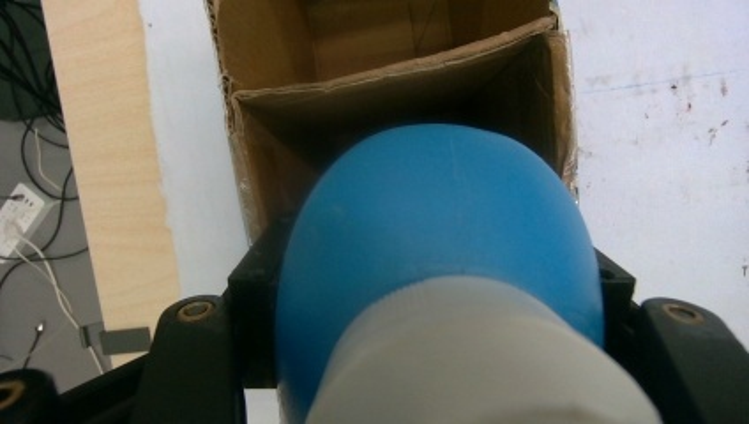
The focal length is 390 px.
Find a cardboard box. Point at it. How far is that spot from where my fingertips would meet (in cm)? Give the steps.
Where the fingertips would meet: at (407, 238), depth ≈ 11.4 cm
Cardboard box: at (324, 59), depth ≈ 26.2 cm
Forward = object depth - fingertip depth = 26.2 - 11.4 = 14.8 cm
Right of the fingertips ≈ -4.4 cm
Down from the fingertips ≈ -11.3 cm
Straight-line distance = √(forward² + right² + down²) = √(14.8² + (-4.4)² + (-11.3)²) = 19.1 cm
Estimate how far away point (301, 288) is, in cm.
7.2
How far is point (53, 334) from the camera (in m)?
1.089
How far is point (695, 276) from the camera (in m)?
0.263
